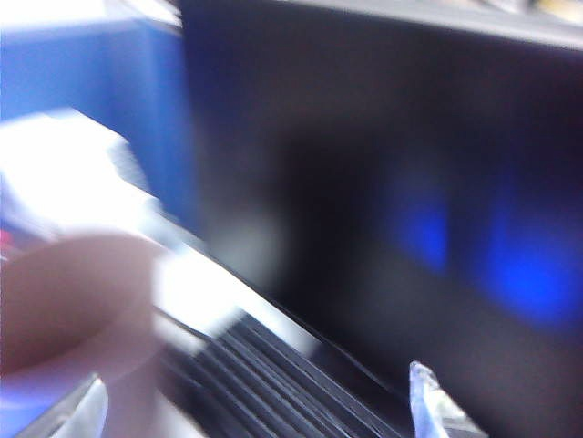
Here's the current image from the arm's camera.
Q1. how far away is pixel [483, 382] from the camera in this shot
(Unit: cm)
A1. about 35.0 cm

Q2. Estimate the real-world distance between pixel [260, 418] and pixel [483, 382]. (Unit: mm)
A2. about 274 mm

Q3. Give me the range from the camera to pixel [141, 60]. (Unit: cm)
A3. about 74.2 cm

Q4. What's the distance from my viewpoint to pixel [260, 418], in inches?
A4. about 19.8 in

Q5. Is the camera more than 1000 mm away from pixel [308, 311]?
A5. no

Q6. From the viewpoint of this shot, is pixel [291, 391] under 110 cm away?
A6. yes

